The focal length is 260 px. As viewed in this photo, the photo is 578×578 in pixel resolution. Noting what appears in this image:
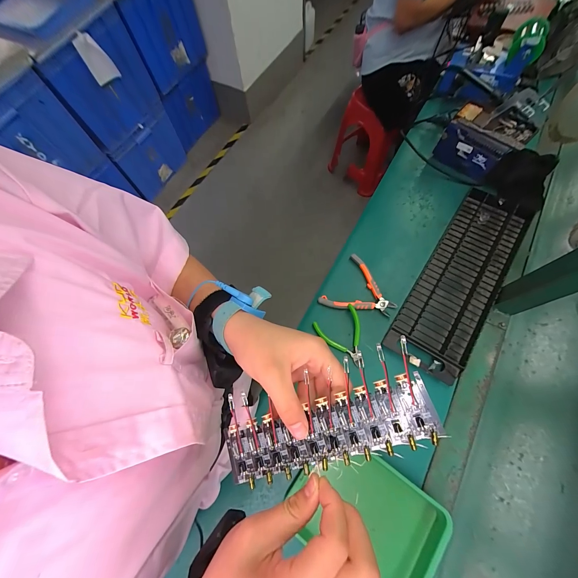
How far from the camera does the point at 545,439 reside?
1.444ft

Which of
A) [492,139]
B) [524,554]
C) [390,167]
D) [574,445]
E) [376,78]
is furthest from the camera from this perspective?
[376,78]

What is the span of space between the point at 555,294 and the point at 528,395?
0.200 m

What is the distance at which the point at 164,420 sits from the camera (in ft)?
0.586

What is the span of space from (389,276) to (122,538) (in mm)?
564

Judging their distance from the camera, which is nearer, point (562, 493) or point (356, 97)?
point (562, 493)

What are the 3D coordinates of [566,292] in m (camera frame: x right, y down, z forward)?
(0.410, 0.005, 0.379)

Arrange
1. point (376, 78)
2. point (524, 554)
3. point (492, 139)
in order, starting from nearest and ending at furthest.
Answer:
1. point (524, 554)
2. point (492, 139)
3. point (376, 78)

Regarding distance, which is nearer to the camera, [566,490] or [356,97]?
[566,490]

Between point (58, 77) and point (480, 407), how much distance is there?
5.956 ft

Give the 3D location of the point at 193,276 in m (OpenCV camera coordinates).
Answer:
(-0.112, -0.015, 0.301)

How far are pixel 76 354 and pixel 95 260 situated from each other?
0.071 metres

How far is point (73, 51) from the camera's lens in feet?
3.519

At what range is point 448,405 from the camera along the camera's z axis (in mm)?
449

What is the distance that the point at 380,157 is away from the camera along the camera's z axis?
4.680 feet

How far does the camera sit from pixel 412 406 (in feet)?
0.595

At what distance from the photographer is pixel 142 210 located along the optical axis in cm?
27.1

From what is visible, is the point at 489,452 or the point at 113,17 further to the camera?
the point at 113,17

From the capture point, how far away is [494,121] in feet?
1.788

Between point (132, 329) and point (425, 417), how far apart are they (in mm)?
216

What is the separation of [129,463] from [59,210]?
0.167 meters

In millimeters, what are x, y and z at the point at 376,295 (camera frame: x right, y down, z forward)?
(185, 13, 541)

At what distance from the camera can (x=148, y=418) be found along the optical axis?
0.173 metres
